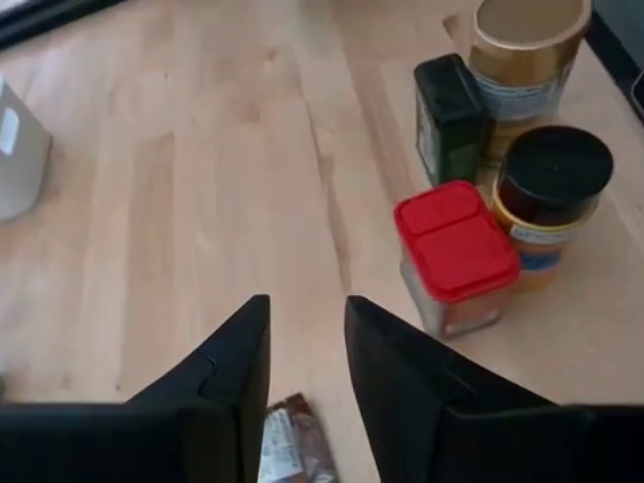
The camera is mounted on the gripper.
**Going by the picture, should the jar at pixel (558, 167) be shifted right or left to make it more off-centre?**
Right.

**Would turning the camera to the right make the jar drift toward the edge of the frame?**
No.

